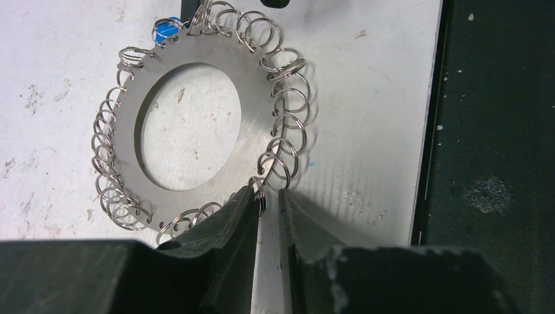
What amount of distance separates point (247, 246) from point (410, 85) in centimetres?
11.1

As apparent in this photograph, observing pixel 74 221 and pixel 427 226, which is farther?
pixel 74 221

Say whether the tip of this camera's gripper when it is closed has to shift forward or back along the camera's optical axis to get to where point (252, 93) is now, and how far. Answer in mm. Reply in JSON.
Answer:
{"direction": "forward", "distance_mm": 24}

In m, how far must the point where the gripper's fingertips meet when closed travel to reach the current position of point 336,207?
0.037

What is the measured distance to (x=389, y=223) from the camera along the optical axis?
0.131 metres

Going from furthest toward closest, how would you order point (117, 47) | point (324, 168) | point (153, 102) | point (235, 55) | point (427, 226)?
point (117, 47) → point (153, 102) → point (235, 55) → point (324, 168) → point (427, 226)

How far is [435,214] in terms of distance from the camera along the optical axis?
0.125 m

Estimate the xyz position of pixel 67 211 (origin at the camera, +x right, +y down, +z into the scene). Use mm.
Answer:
(-165, 40, 222)

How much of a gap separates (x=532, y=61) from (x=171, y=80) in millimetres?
208

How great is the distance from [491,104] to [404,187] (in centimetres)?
5.2

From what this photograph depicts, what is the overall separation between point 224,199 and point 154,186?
0.056m

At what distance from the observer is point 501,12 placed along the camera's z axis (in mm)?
131

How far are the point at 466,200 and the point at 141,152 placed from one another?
0.198 meters

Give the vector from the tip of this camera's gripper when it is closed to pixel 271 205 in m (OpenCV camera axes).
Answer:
(0.003, 0.007, 0.006)

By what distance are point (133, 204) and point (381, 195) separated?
6.20 inches

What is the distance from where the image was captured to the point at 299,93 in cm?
16.3

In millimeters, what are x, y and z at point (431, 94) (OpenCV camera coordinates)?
(75, -32, 136)

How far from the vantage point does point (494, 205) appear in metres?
0.117

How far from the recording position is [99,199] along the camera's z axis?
21.0cm

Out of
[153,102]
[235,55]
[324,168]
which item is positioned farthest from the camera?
[153,102]

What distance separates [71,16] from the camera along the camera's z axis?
0.936 ft

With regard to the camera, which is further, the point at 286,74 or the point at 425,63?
the point at 286,74

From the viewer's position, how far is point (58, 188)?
23.3 cm

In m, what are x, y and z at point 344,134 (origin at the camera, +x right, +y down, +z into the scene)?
(0.036, -0.014, 0.148)

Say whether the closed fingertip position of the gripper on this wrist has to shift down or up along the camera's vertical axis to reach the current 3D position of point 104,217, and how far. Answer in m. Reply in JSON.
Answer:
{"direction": "down", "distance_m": 0.024}

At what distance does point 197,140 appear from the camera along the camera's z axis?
0.610ft
